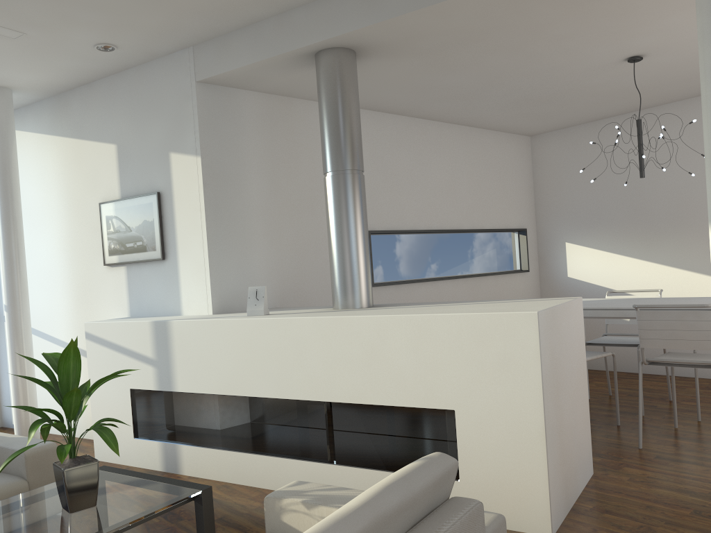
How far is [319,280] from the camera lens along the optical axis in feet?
13.5

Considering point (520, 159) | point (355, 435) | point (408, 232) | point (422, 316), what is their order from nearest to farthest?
point (422, 316) → point (355, 435) → point (408, 232) → point (520, 159)

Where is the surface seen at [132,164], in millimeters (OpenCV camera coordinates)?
(-1406, -749, 3889)

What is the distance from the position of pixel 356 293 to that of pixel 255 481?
42.1 inches

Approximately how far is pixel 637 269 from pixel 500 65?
246 centimetres

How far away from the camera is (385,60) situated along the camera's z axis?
11.2ft

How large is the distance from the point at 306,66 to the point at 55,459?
93.9 inches

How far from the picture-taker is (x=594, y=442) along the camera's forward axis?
3.41 metres

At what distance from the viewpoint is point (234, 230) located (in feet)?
12.2

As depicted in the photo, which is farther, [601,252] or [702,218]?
[601,252]

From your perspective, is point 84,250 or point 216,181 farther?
point 84,250

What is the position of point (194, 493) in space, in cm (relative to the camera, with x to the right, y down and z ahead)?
(-58, 76, 221)

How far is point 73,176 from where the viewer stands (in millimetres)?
4218

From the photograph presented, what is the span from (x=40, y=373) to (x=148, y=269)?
1453 millimetres

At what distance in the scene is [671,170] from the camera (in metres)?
4.94

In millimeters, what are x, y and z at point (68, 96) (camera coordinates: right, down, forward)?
(-1961, -1275, 4205)

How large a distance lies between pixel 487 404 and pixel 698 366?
147 centimetres

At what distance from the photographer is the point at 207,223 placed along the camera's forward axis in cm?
359

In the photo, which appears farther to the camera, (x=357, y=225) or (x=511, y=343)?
(x=357, y=225)

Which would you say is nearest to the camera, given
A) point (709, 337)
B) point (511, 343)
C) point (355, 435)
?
point (511, 343)

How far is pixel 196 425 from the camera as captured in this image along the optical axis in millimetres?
3293

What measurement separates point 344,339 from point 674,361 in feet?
5.76

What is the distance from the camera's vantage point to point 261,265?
382 centimetres
